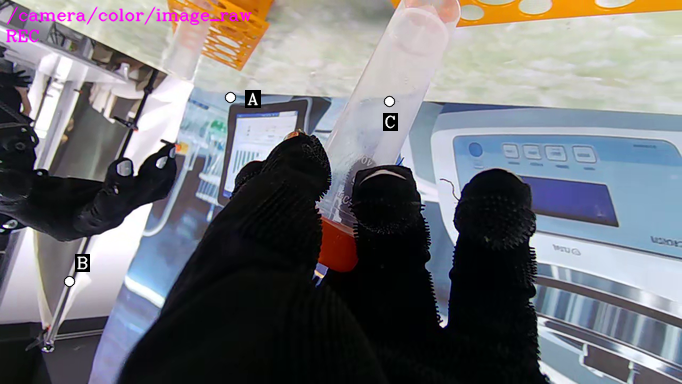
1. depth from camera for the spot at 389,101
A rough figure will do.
13 cm
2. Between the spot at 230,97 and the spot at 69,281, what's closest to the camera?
The spot at 230,97
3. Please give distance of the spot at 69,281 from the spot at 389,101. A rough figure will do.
175 cm
